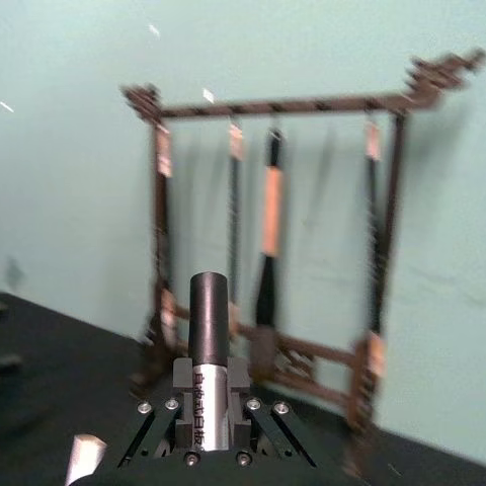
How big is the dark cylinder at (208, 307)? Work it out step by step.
Actual size ≈ 3.9 cm
Edges: (208, 272), (208, 363)
Size in the image = 363 − 272 = 91 px
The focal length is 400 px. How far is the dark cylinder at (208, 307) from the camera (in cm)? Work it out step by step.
Distance = focal length × actual size ÷ size in the image = 400 × 3.9 ÷ 91 = 17.1 cm
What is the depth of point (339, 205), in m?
0.404
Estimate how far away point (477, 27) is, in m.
0.314
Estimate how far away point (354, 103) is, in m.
0.313
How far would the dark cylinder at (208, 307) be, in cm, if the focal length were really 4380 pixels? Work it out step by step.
Distance = focal length × actual size ÷ size in the image = 4380 × 3.9 ÷ 91 = 187.7 cm
